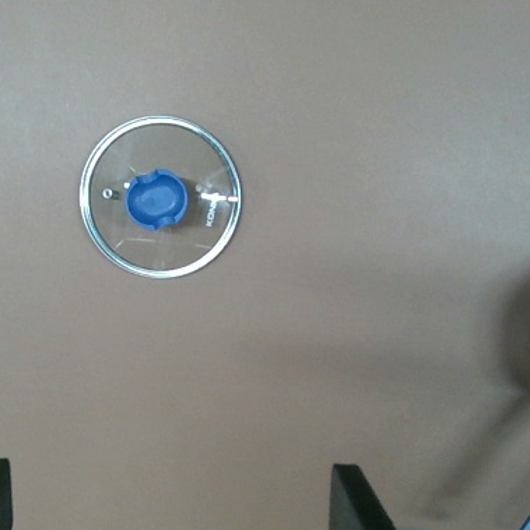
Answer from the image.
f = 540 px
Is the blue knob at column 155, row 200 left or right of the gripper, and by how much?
Roughly 4.0 cm to the left for the blue knob at column 155, row 200.
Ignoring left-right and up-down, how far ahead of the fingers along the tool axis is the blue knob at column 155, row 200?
Close to 38.5 cm.
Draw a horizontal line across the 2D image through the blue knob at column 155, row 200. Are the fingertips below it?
Yes.
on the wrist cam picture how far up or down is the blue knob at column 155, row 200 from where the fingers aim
You need 11.7 cm up.
